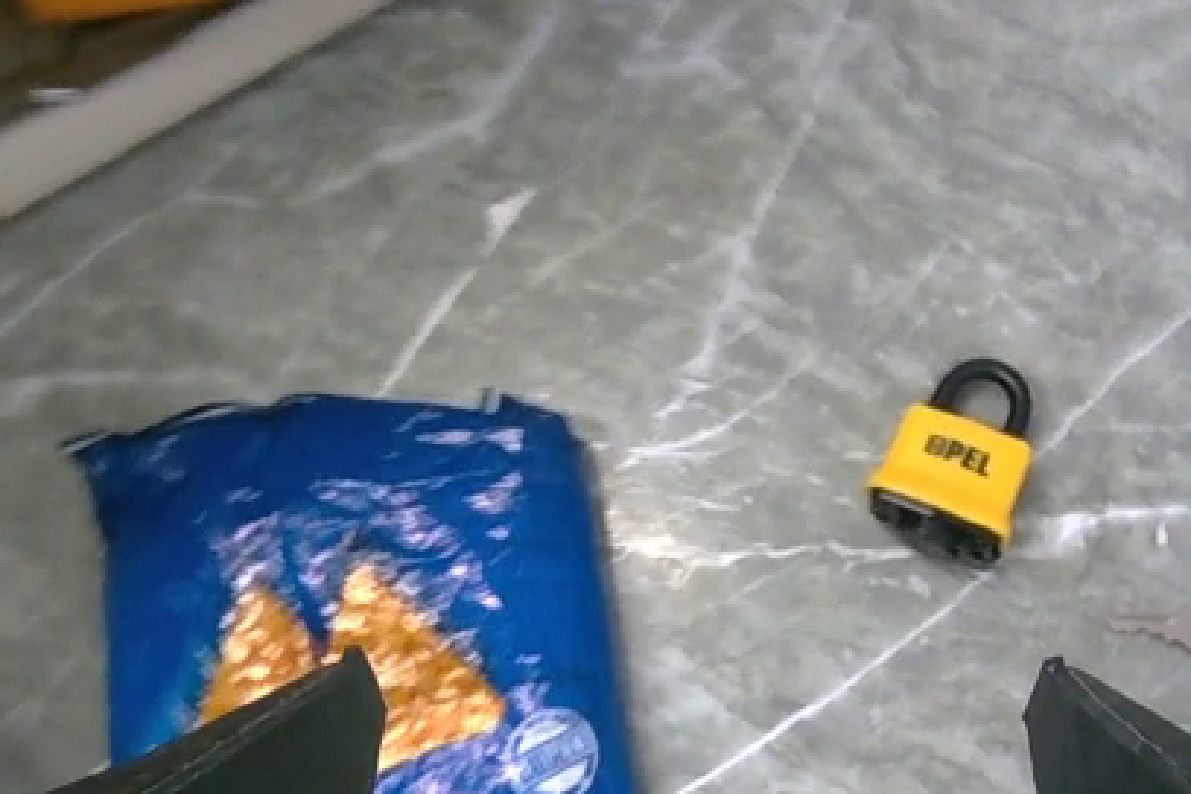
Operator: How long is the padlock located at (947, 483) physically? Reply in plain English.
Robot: Approximately 6.9cm.
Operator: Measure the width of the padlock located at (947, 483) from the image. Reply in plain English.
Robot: It's about 4.4cm across.
